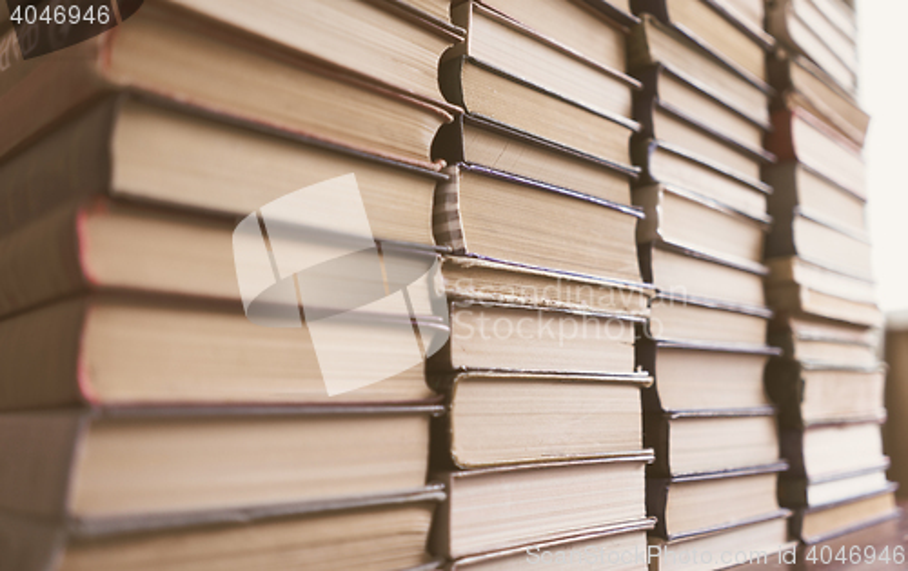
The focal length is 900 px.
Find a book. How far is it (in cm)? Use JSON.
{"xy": [536, 502], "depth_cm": 51.7}
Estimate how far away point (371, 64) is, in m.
0.46
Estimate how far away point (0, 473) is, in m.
0.42
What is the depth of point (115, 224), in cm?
38.0
